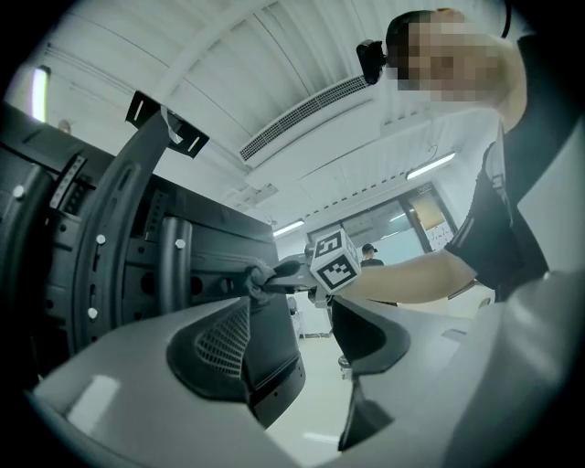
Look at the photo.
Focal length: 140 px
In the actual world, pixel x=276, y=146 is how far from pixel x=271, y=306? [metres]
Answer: 1.378m
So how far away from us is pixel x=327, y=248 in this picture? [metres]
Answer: 0.226m
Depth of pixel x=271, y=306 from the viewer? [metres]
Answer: 0.445m
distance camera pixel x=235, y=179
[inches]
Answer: 75.2in
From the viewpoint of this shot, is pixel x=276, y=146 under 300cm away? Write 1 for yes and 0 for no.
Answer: 1
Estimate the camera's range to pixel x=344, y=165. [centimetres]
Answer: 215.2cm
